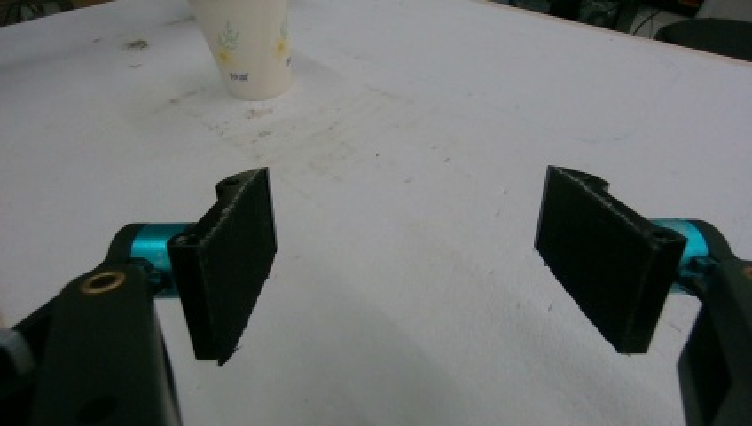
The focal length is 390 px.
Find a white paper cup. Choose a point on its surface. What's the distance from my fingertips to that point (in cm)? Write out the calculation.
Where the fingertips would meet: pixel (406, 235), depth ≈ 11.2 cm
White paper cup: pixel (243, 23), depth ≈ 25.9 cm
Ahead = object depth - fingertip depth = 25.9 - 11.2 = 14.7 cm
Right of the fingertips ≈ -9.8 cm
Down from the fingertips ≈ -13.4 cm
Straight-line distance = sqrt(ahead^2 + right^2 + down^2) = sqrt(14.7^2 + (-9.8)^2 + (-13.4)^2) = 22.2 cm
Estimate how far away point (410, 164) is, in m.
0.241
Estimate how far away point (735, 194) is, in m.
0.216
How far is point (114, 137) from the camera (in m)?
0.270
